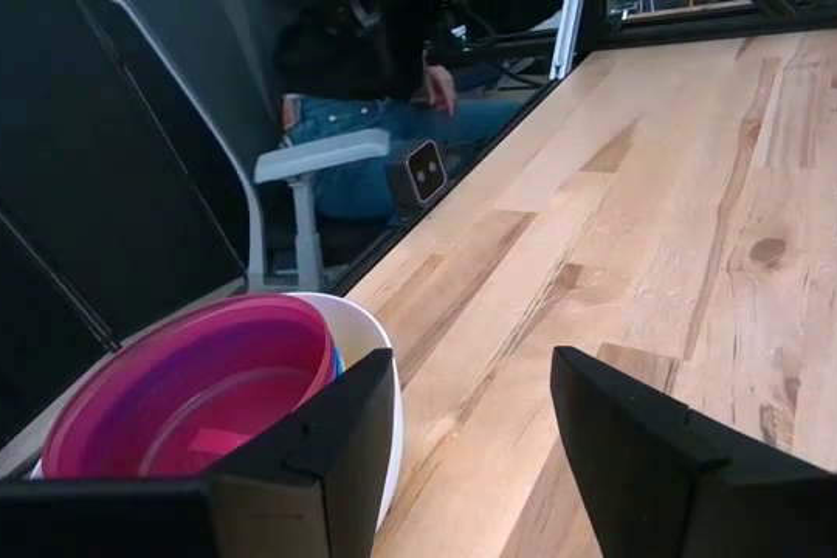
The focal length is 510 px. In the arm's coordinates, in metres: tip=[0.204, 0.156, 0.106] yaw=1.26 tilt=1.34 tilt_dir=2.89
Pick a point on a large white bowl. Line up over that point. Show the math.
Large white bowl: pixel (358, 335)
Going straight down, the gripper lands: below the image
Gap right in the image ≈ -0.068 m
Gap up in the image ≈ 0.115 m
Image right, in the arm's axes = (cos(yaw), sin(yaw)) = (cos(1.26), sin(1.26)) = (0.306, 0.952)
Image up, in the arm's axes = (-sin(yaw), cos(yaw)) = (-0.952, 0.306)
Move = gap right × image right + gap up × image up = -0.068 × (0.306, 0.952) + 0.115 × (-0.952, 0.306) = (-0.130, -0.030) m
Goal = tip + move = (0.204, 0.156) + (-0.130, -0.030) = (0.074, 0.126) m
Length of the move = √((-0.130)² + (-0.030)²) = 0.133 m
Lined up before the move (within 0.02 m)? 0.133 ≥ 0.02, so no
